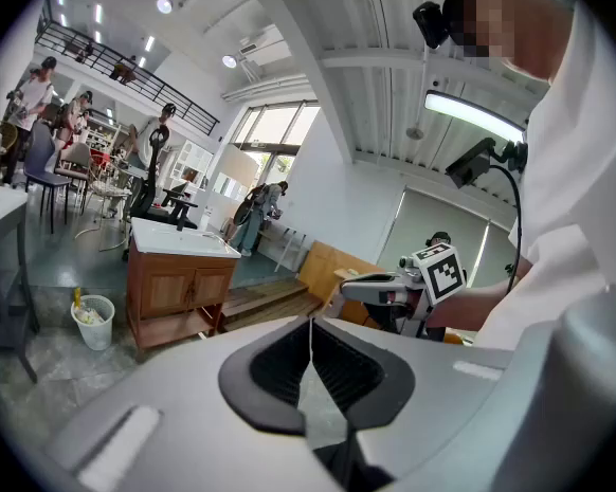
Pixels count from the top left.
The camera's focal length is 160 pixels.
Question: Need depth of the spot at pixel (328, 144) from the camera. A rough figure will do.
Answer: ~11 feet

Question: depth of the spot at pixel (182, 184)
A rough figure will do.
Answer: ~5 feet

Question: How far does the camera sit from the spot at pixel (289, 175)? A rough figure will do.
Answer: ~12 feet

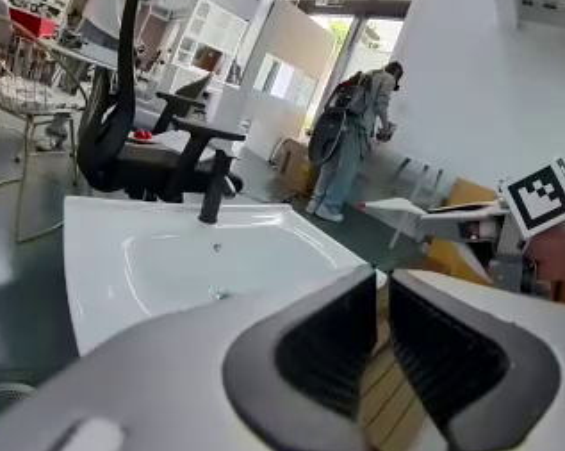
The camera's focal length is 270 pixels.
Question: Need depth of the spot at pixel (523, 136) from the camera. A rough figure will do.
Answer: ~6 feet

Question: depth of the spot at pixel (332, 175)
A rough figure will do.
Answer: ~7 feet

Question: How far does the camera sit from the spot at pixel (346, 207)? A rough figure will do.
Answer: ~9 feet

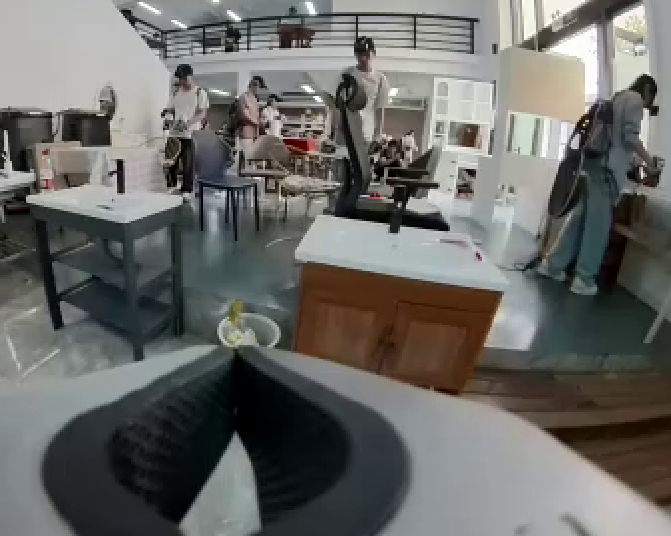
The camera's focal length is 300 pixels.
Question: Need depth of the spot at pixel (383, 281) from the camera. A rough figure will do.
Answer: ~3 feet

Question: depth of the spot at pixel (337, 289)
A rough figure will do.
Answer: ~3 feet

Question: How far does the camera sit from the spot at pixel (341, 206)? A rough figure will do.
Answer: ~5 feet

